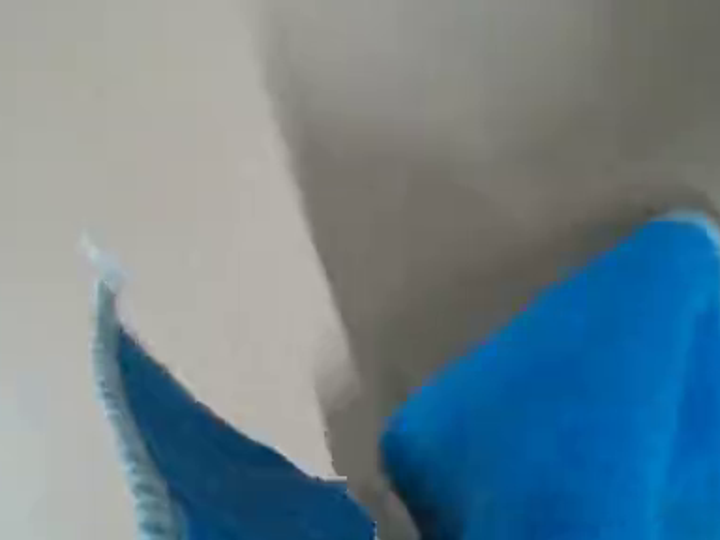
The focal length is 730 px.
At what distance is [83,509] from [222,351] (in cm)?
10.4

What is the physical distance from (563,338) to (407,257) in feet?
0.161

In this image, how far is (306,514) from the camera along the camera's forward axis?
13.4 cm

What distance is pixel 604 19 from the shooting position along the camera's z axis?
0.546 ft

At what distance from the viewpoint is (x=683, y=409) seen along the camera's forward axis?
177 millimetres

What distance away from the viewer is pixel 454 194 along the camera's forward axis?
0.190 m

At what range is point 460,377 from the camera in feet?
0.563

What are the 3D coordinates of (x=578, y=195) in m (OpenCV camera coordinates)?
(0.053, -0.018, 0.179)

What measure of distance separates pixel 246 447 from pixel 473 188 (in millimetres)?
87

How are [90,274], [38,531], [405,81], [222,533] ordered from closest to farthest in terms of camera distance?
1. [222,533]
2. [405,81]
3. [90,274]
4. [38,531]

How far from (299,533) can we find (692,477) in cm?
11.2

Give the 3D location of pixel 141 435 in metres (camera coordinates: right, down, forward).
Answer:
(-0.040, 0.030, 0.131)

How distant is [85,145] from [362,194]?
89 millimetres

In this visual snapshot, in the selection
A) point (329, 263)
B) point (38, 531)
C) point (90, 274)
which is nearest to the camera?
point (329, 263)

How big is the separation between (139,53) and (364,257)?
8.4 cm

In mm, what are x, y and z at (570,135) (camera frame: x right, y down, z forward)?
(50, -32, 176)

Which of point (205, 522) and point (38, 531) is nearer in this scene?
point (205, 522)

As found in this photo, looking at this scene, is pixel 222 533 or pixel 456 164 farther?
pixel 456 164

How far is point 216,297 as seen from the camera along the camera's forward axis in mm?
225

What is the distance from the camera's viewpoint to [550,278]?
18.7cm

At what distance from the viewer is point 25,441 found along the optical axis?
0.276m

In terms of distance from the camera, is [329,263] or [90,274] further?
[90,274]

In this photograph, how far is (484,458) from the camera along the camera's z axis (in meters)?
0.157
